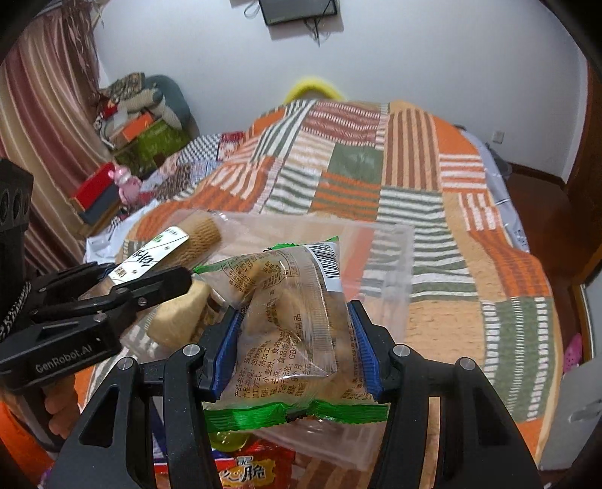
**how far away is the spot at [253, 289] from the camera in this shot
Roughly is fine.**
Approximately 10 cm.

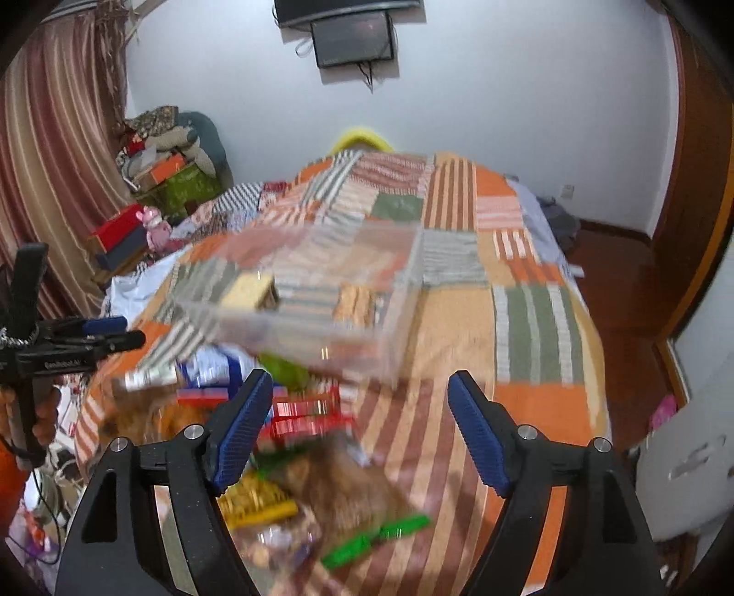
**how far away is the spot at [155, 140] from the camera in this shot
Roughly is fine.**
Approximately 124 cm.

